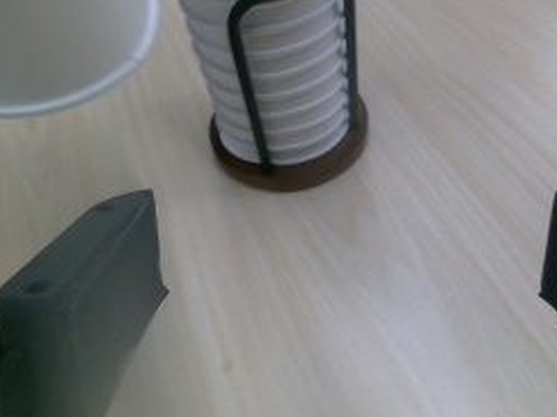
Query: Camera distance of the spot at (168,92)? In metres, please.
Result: It's about 0.389 metres away.
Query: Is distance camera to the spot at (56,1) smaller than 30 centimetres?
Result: yes
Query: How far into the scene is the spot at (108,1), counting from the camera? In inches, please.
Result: 5.6 inches from the camera.
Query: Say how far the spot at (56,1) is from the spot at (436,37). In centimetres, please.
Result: approx 32.1 centimetres
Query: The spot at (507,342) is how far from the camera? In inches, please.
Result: Looks like 9.2 inches.
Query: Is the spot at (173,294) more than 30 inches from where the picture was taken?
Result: no
